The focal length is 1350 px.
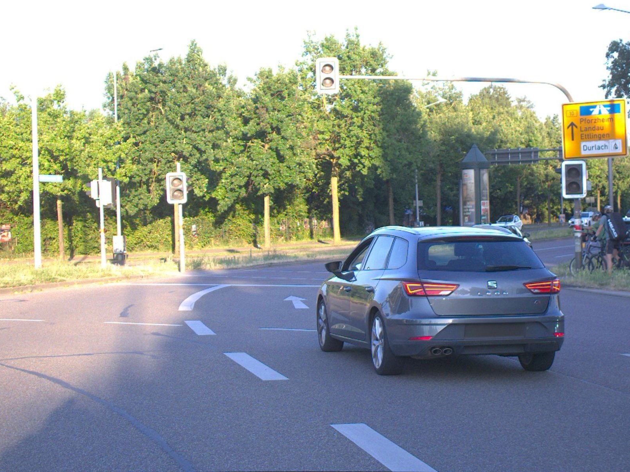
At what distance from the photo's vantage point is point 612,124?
3509 centimetres

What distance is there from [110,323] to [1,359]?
531cm

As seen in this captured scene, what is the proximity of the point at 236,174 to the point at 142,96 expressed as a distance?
41.6 ft

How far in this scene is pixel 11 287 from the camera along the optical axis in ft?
101

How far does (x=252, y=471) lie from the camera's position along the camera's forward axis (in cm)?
794

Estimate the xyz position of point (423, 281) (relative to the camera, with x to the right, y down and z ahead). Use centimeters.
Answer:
(98, 41, 1224)

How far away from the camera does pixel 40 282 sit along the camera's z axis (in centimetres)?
3308

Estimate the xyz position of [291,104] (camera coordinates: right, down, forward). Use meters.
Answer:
(-1.40, -7.65, 79.18)

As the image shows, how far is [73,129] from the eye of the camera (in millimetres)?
59408

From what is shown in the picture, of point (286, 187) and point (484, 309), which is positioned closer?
point (484, 309)

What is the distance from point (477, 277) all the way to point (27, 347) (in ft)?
22.5

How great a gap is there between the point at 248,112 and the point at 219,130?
2012 mm

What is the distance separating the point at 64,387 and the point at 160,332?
6.52 m

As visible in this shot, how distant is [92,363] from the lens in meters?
14.3

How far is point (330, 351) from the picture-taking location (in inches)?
614

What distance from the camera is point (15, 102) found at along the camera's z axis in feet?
210

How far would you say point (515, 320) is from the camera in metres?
11.8

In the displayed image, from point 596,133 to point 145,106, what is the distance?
35499mm

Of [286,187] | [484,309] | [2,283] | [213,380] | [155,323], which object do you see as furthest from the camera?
[286,187]

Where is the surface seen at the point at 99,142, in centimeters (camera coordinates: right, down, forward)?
(-994, -427, 6204)

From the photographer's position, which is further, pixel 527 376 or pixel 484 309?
pixel 527 376

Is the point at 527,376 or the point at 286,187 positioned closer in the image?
the point at 527,376

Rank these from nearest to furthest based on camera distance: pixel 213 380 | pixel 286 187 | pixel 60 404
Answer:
1. pixel 60 404
2. pixel 213 380
3. pixel 286 187
